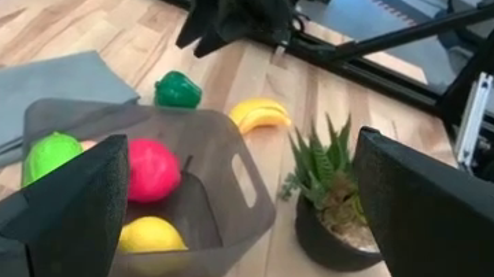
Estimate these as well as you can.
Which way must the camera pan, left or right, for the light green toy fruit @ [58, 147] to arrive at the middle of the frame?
Left.
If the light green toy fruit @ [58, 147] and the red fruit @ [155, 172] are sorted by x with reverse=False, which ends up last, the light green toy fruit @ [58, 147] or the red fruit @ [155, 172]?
The red fruit.
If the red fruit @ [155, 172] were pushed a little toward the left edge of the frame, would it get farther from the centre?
Yes.
